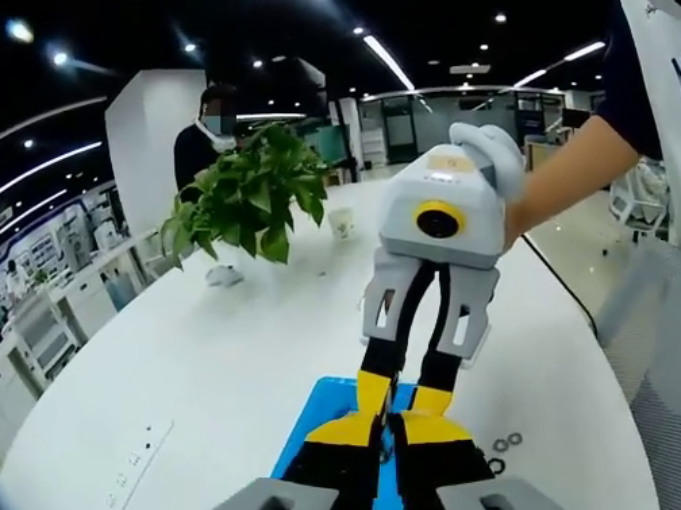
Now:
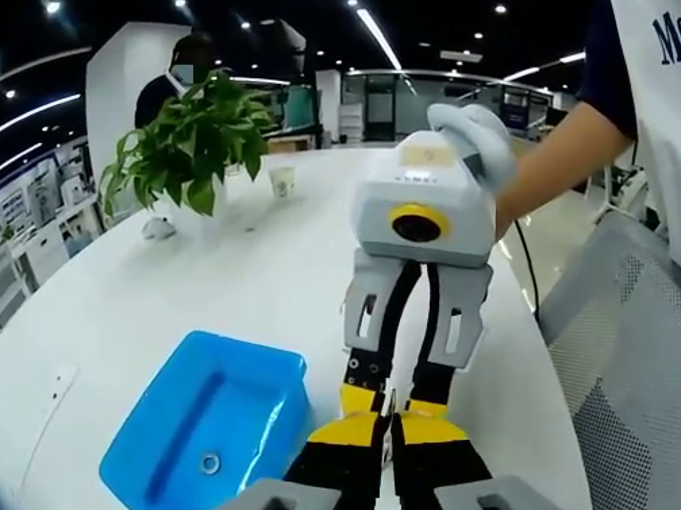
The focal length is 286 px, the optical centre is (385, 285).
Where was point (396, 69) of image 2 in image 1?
[409, 90]
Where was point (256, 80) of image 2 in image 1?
[273, 115]
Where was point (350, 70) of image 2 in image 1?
[365, 96]
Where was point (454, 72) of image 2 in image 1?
[466, 85]
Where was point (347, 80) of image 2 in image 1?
[363, 106]
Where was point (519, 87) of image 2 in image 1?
[530, 91]
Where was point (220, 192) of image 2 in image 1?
[287, 239]
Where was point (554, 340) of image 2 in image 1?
[609, 345]
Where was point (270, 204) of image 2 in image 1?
[332, 246]
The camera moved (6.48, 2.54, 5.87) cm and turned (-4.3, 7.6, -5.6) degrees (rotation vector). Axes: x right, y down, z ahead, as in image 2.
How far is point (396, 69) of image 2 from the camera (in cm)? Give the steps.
In image 1: (409, 90)
Lens distortion: too large to triangulate
Depth ≈ 492.1 cm
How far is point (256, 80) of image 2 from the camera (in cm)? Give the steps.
In image 1: (273, 115)
Lens distortion: too large to triangulate
Depth ≈ 398.0 cm
